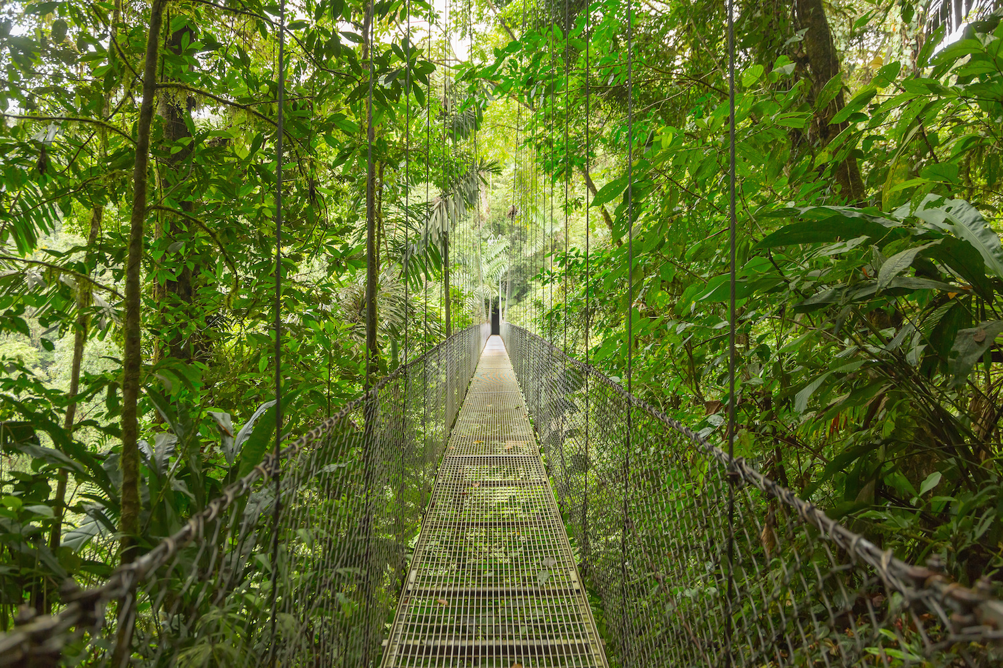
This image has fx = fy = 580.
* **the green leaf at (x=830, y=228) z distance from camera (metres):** 2.90
